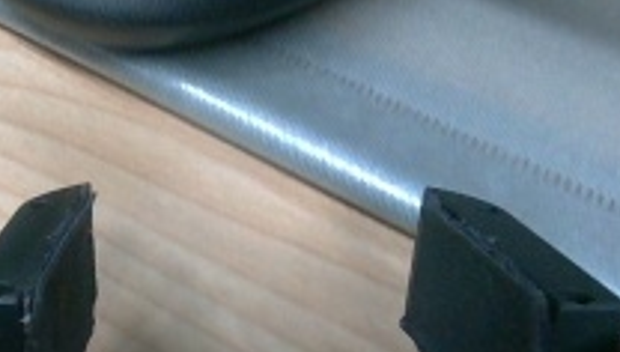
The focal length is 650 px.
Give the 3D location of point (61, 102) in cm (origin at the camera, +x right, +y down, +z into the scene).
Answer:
(-5.6, -1.7, 14.1)

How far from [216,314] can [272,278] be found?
13 mm

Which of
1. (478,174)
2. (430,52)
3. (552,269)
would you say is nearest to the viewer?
(552,269)

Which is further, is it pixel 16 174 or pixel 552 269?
pixel 16 174

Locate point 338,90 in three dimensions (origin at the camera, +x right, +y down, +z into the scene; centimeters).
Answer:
(0.6, -1.9, 15.0)

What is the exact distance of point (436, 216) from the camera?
90 mm

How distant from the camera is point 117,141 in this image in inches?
5.41

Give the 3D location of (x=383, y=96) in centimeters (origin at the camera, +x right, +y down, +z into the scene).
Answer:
(1.6, -1.8, 15.2)

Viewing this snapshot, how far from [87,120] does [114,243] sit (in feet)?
0.106

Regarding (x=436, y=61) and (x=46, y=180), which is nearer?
(x=46, y=180)

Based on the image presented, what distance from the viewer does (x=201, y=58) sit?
0.147 meters

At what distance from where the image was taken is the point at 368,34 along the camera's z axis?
164mm

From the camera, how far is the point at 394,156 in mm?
141

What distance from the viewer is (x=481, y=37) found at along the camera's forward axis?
0.170 meters

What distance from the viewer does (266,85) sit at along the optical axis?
14.7 cm

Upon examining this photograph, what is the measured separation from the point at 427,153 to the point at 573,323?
74mm

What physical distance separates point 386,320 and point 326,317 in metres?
0.011

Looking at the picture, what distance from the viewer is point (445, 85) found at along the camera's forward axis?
0.517 ft

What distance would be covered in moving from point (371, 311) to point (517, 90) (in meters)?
0.067

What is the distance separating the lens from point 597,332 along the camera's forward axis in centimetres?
7.3

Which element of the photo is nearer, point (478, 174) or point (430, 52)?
point (478, 174)

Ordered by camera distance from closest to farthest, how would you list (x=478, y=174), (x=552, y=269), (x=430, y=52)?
1. (x=552, y=269)
2. (x=478, y=174)
3. (x=430, y=52)
